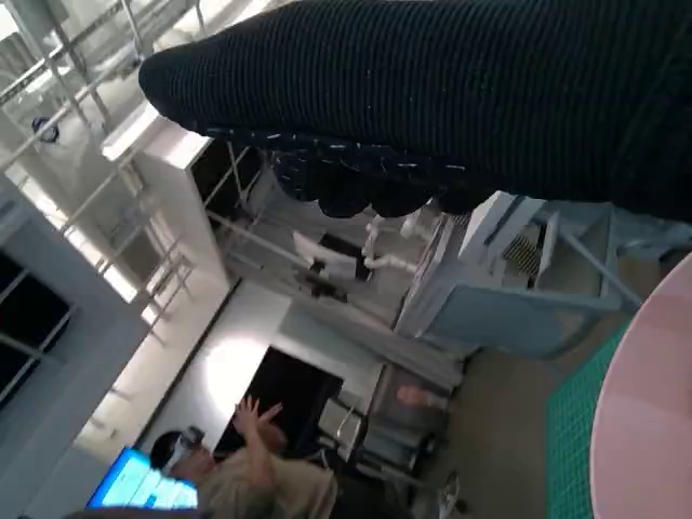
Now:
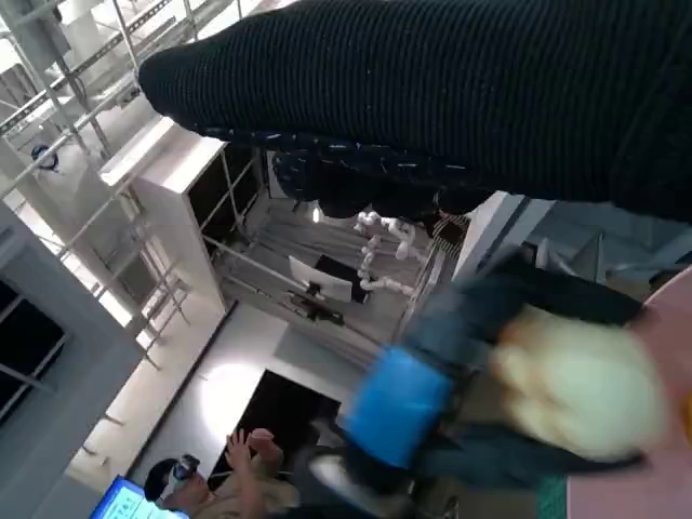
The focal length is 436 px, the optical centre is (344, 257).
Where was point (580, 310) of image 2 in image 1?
moved
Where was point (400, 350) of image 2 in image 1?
moved
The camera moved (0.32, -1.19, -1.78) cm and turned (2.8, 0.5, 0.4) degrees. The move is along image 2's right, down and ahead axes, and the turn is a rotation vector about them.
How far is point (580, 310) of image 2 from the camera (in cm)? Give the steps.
Match in image 1: it moved, so can't triangulate
Depth by eye ≈ 15.9 cm
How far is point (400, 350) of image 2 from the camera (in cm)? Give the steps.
Match in image 1: it moved, so can't triangulate
Depth by eye ≈ 16.7 cm
